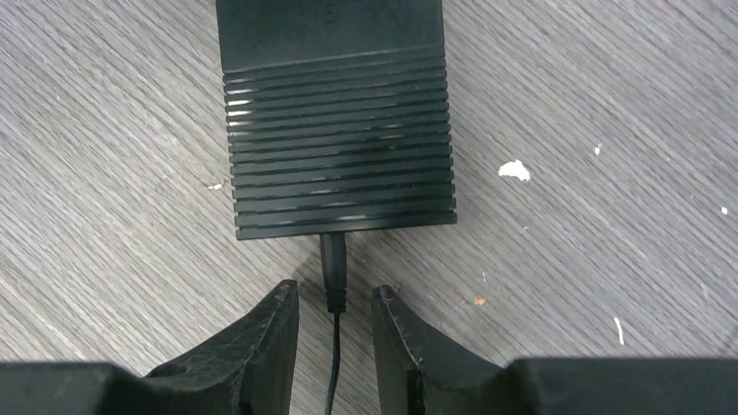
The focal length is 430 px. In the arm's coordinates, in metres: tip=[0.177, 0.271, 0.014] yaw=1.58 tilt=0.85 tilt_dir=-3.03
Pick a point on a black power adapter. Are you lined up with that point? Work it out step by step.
Black power adapter: pixel (333, 64)
Spot straight below the gripper: (333, 294)
Error right in the picture ≈ 0.004 m
Error up in the picture ≈ 0.069 m
Picture right, in the arm's axes = (cos(yaw), sin(yaw)) = (cos(1.58), sin(1.58)) = (-0.009, 1.000)
Picture up, in the arm's axes = (-sin(yaw), cos(yaw)) = (-1.000, -0.009)
Move = error right · picture right + error up · picture up = 0.004 · (-0.009, 1.000) + 0.069 · (-1.000, -0.009) = (-0.069, 0.003) m
Goal = tip + move = (0.177, 0.271) + (-0.069, 0.003) = (0.108, 0.274) m
Length of the move = √((-0.069)² + 0.003²) = 0.069 m
Lined up (within 0.02 m)? 0.069 ≥ 0.02, so no
